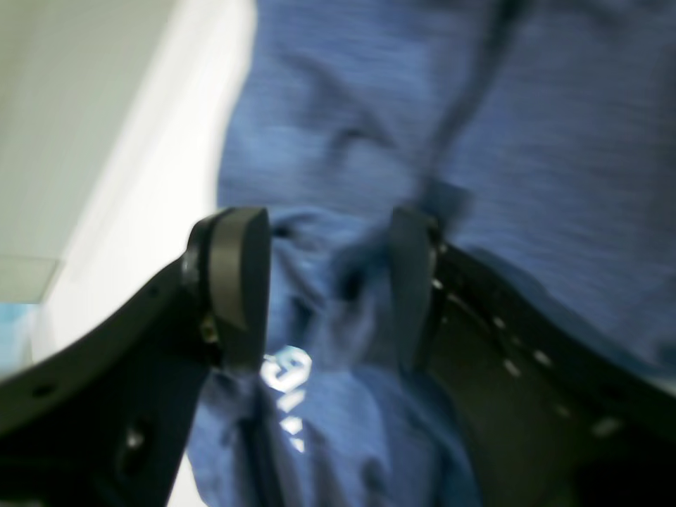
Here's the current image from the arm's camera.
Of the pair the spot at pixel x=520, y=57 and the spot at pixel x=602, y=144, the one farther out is the spot at pixel x=520, y=57.
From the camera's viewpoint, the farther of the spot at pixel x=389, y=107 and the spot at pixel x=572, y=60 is the spot at pixel x=389, y=107.
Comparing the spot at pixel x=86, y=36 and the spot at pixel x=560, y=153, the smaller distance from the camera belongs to the spot at pixel x=560, y=153.
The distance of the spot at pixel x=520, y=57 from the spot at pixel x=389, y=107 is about 7 cm.
